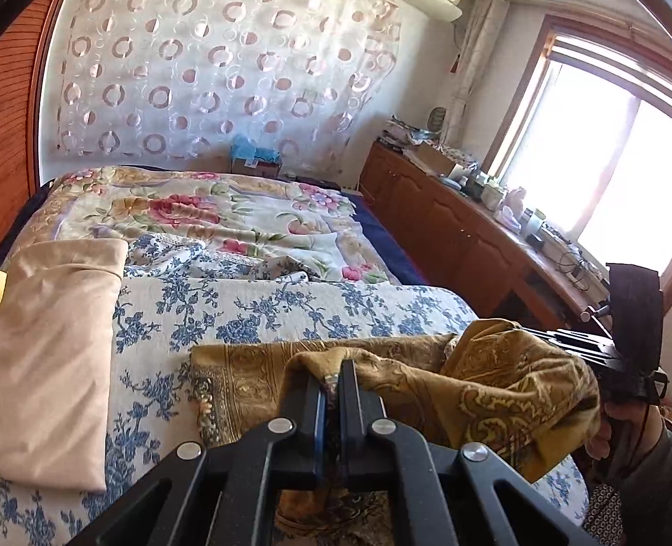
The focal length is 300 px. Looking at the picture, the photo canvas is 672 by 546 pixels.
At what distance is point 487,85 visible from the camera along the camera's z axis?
65.89 inches

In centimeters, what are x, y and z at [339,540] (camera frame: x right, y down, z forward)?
(0.3, 19.6, 15.1)

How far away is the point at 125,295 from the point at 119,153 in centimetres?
179.5

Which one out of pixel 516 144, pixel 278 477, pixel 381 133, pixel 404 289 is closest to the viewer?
pixel 278 477

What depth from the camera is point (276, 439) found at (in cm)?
6.7

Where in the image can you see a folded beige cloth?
(44, 358)

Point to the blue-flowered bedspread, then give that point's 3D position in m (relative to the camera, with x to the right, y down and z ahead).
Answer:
(293, 311), at (-0.050, 0.044, 0.341)

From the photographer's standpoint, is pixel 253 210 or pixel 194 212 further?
pixel 253 210

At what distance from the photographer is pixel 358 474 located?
0.06 m

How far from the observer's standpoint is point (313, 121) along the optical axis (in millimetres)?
1876

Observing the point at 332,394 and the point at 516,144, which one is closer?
the point at 332,394

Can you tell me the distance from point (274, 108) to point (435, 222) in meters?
1.26

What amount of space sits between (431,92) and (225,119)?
5.255ft

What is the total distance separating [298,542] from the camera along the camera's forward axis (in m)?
0.14

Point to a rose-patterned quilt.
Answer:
[226, 215]

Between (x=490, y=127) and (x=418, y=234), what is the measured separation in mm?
1008

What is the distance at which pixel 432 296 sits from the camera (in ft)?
1.56

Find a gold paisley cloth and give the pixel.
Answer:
(494, 382)

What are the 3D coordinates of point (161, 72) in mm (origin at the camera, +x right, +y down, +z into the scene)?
(-1018, -1218, 1215)

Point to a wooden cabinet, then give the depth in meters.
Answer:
(460, 234), 1.518 meters

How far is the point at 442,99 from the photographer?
197.9 cm

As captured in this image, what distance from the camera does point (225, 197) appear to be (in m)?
1.09
